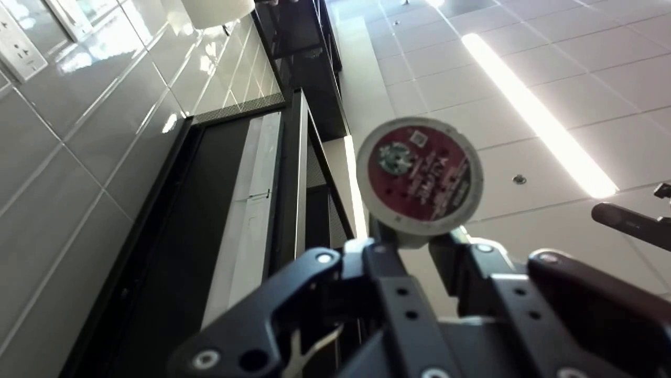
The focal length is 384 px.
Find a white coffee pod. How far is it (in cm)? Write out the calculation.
Position in the image: (419, 176)
Endpoints: (357, 177), (483, 177)
Size in pixels = 483 − 357 = 126 px
Real size ≈ 4.5 cm
Distance from the camera = focal length × real size / size in pixels = 384 × 4.5 / 126 = 13.7 cm
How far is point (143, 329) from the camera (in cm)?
55.6
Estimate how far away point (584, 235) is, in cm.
169.7
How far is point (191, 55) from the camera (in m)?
1.121
